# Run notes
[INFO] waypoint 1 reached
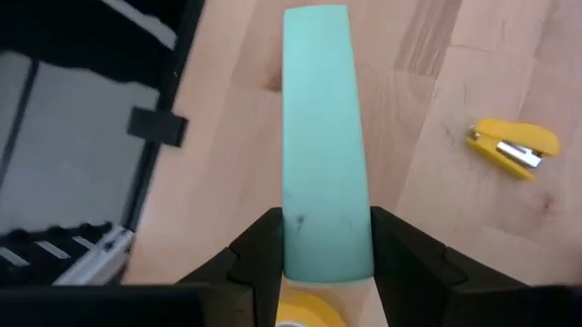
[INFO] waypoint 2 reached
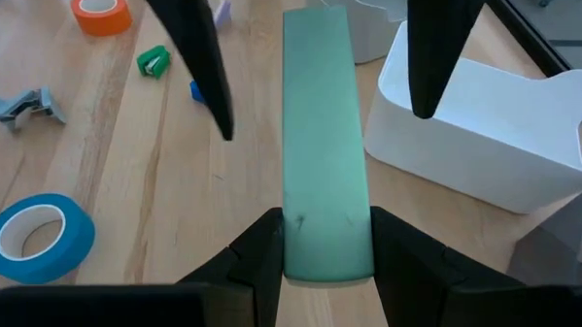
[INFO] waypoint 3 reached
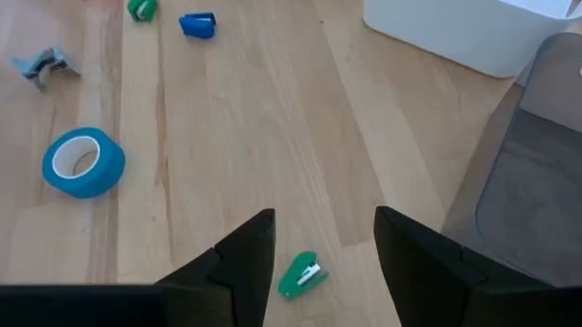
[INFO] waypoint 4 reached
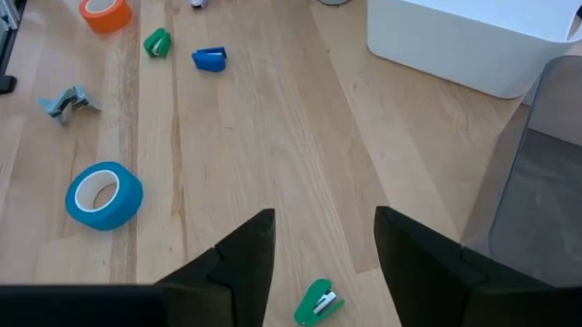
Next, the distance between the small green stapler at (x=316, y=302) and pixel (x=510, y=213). Around 19 cm.
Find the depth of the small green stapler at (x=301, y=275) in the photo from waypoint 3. Its depth is about 24 cm.
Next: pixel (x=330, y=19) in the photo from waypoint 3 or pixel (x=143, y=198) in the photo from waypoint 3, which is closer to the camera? Pixel (x=143, y=198) in the photo from waypoint 3 is nearer the lens.
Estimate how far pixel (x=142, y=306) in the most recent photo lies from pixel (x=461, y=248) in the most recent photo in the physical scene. 7 cm
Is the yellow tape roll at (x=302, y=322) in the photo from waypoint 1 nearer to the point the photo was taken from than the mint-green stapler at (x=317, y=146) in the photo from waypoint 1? No
